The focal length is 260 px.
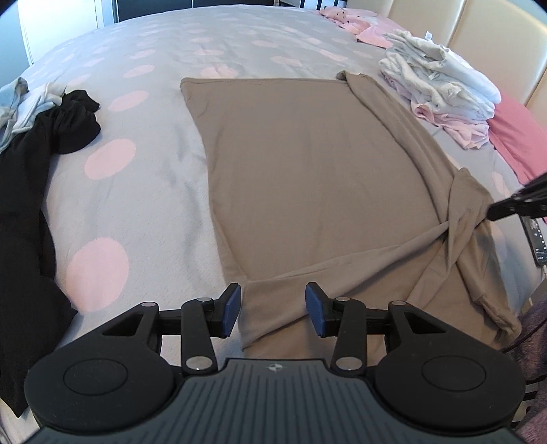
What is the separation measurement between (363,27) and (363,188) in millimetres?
1064

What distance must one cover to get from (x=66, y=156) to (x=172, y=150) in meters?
0.168

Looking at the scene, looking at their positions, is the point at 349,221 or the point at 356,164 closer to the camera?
the point at 349,221

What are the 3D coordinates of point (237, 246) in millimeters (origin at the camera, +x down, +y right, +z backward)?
(15, -32, -220)

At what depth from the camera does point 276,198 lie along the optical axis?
9.99 inches

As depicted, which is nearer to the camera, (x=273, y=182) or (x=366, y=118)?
(x=273, y=182)

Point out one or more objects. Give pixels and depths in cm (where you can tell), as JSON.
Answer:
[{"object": "black garment", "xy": [31, 191]}, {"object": "polka-dot bed cover", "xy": [137, 191], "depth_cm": 24.0}]

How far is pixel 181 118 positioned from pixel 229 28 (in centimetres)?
64.9

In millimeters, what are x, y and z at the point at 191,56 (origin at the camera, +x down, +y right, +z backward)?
(-402, -194, -474)

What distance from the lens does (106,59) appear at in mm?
477

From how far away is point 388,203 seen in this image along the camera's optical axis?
0.901 ft

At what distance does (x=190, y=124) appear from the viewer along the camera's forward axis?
0.309 meters

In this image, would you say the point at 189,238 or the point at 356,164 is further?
the point at 356,164

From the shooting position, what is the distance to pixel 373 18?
0.908 m

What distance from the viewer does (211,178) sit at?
0.256 m

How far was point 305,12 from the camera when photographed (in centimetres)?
107.5

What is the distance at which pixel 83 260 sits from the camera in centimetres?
19.1

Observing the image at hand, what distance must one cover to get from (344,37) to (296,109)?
2.426 feet
